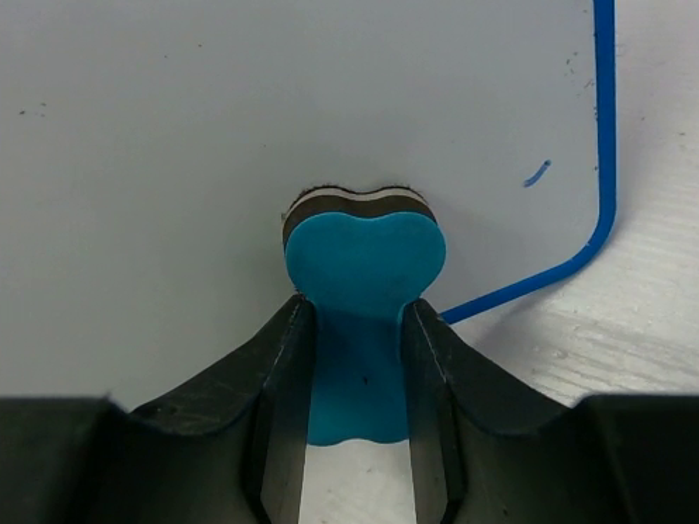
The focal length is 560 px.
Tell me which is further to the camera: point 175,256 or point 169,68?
point 175,256

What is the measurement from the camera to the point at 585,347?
0.549ft

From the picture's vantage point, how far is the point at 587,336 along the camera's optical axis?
16.8 centimetres

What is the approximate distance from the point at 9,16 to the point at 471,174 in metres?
0.110

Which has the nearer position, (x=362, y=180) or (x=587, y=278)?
(x=362, y=180)

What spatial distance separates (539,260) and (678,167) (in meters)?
0.053

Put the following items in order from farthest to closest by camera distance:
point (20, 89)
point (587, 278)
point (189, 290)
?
point (587, 278) → point (189, 290) → point (20, 89)

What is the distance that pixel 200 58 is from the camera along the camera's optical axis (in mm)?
115

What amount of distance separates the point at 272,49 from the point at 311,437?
0.320 feet

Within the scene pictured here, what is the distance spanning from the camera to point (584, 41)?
0.134 m

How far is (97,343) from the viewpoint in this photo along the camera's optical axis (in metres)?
0.152

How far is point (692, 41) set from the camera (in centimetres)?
18.1

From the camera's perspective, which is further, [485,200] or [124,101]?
[485,200]

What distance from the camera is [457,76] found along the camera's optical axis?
130 millimetres

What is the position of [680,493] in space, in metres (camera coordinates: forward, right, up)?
(0.030, 0.018, -0.013)

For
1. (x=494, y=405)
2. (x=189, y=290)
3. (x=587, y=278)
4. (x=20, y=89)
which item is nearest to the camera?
(x=494, y=405)

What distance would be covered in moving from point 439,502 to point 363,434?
75 mm

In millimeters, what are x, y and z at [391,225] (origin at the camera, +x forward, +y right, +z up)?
(132, 10, 9)

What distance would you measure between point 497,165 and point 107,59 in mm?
98

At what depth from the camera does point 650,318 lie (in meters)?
0.161

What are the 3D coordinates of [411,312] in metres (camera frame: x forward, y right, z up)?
(0.129, 0.014, -0.012)

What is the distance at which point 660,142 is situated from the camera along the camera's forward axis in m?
0.176
